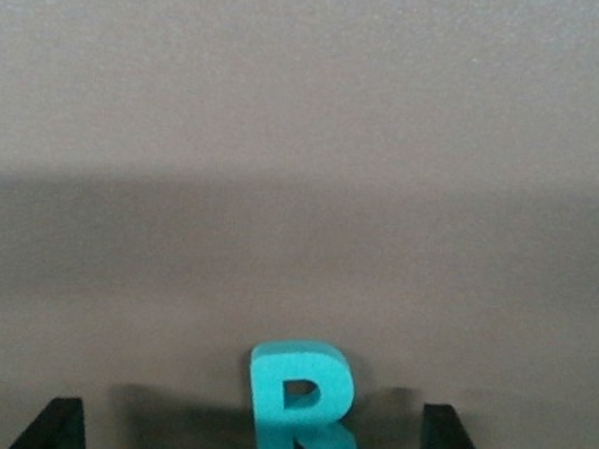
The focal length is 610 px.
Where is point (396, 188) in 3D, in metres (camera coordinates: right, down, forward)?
(0.023, -0.009, 0.147)

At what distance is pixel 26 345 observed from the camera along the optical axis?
15.7cm

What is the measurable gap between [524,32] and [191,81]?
3.06 inches

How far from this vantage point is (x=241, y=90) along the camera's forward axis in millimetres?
142

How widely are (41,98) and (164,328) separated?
0.064 meters

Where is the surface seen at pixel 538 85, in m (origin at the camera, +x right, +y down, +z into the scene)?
(0.056, -0.032, 0.142)

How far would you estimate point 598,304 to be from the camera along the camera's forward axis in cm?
15.4

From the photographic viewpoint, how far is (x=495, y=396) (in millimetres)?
160

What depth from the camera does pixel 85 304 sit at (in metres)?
0.154

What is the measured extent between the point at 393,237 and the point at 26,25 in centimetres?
10.0

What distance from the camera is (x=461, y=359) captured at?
0.157 metres

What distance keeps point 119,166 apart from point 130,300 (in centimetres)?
3.4

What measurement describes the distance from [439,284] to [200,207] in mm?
62

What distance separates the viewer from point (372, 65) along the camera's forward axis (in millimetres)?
141

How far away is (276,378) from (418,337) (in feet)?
0.122

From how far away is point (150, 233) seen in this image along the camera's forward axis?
0.492 feet

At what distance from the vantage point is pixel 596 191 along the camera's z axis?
0.148 meters

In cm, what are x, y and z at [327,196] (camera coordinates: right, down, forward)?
(0.7, -0.7, 14.8)
